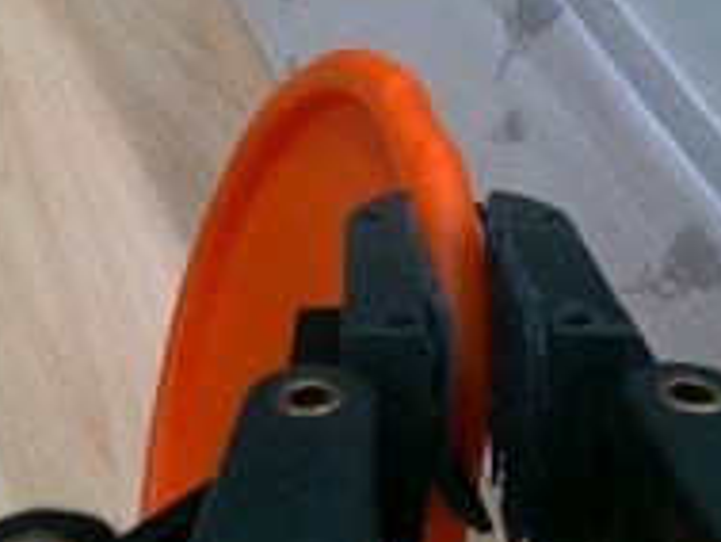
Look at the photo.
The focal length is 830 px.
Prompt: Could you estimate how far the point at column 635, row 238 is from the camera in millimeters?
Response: 250 millimetres

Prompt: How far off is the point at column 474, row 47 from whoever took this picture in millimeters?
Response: 288 millimetres

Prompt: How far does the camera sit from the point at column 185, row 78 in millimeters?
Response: 453 millimetres

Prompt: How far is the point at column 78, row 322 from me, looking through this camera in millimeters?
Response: 373 millimetres

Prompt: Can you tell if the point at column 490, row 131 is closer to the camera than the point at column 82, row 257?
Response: yes

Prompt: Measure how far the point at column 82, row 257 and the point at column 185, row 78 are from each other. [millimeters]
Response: 124 millimetres

